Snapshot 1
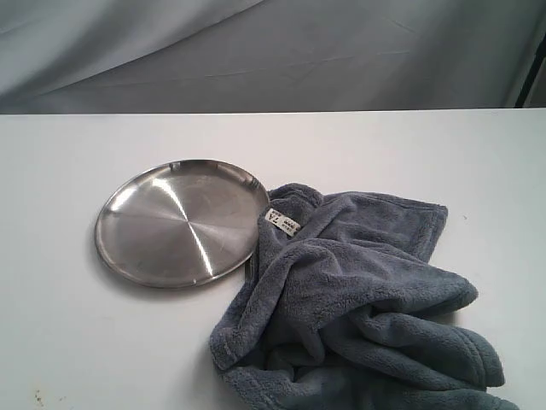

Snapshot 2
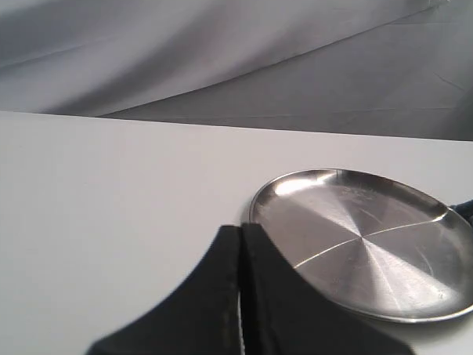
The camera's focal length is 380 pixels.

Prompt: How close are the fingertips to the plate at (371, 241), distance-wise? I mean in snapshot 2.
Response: 13.9 inches

